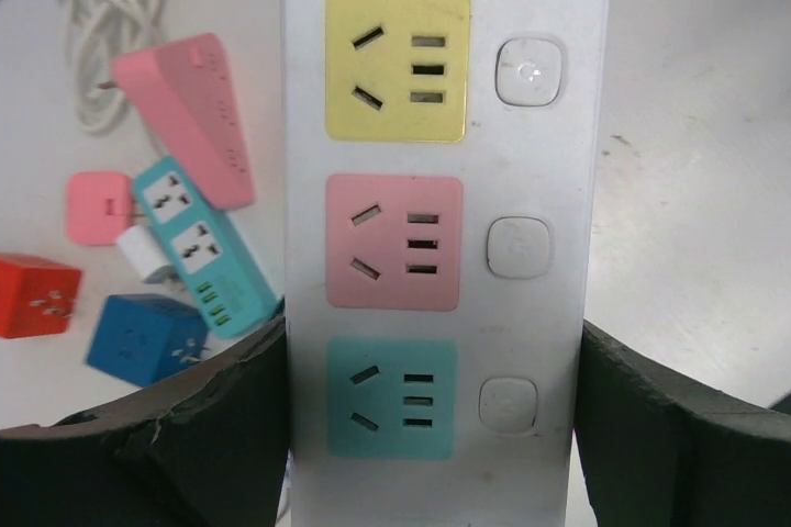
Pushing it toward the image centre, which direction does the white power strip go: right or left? Left.
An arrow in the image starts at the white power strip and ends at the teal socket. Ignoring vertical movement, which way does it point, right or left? Left.
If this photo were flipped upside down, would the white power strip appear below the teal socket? Yes.
